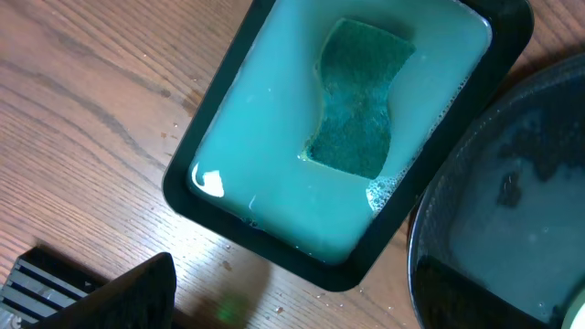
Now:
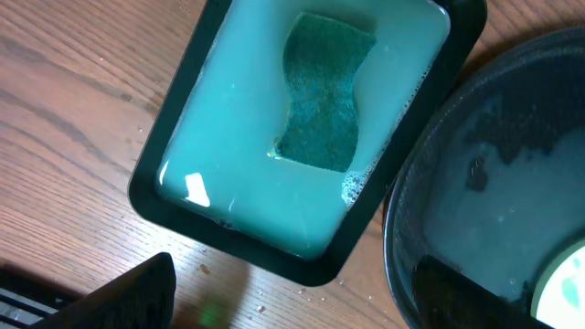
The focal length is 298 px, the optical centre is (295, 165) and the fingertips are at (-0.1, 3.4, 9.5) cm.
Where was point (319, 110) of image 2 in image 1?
[353, 115]
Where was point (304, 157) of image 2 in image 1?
[335, 162]
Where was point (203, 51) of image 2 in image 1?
[243, 52]
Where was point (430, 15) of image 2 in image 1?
[471, 26]
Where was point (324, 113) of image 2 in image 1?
[358, 119]
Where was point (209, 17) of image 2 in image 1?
[252, 19]
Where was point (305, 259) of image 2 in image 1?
[327, 263]
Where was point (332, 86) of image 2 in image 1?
[368, 93]
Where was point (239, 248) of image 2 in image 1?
[262, 247]
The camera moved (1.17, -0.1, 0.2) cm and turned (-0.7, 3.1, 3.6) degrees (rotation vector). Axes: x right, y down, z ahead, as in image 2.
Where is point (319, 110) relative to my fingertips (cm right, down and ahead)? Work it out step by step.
Same point in image 1: (353, 115)
Lens distortion: small
With the camera's turn undone = (353, 115) rotated by (0.7, -3.1, -3.6) degrees = (333, 109)
Shift in x = 333 − 319 = 14 px
Pixels from centre = 333 − 295 = 38 px
Depth = (focal length × move right − pixels from centre × move ahead) / shift = (298 × 1.17 − 38 × 0.2) / 14 = (348.66 − 7.6) / 14 = 341.06 / 14 = 24.4 cm
Right of the camera = (x − centre x) × depth / focal length = (319 − 295) × 24.4 / 298 = 2.0 cm
Down from the camera = (y − centre y) × depth / focal length = (110 − 165) × 24.4 / 298 = -4.5 cm
From the fingertips = (right, down, depth) − fingertips = (2.0, -4.5, 24.4) − (-0.1, 3.4, 9.5) = (2.1, -7.9, 14.9) cm
Between the fingers? no
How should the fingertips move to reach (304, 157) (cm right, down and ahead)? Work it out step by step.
Same point in image 1: (335, 162)
Lens distortion: small
With the camera's turn undone = (335, 162) rotated by (0.7, -3.1, -3.6) degrees = (318, 156)
Shift in x = 318 − 304 = 14 px
Pixels from centre = 318 − 295 = 23 px
Depth = (focal length × move right − pixels from centre × move ahead) / shift = (298 × 1.17 − 23 × 0.2) / 14 = (348.66 − 4.6) / 14 = 344.06 / 14 = 24.6 cm
Right of the camera = (x − centre x) × depth / focal length = (304 − 295) × 24.6 / 298 = 0.7 cm
Down from the camera = (y − centre y) × depth / focal length = (157 − 165) × 24.6 / 298 = -0.7 cm
From the fingertips = (right, down, depth) − fingertips = (0.7, -0.7, 24.6) − (-0.1, 3.4, 9.5) = (0.8, -4.1, 15.1) cm
Between the fingers? no
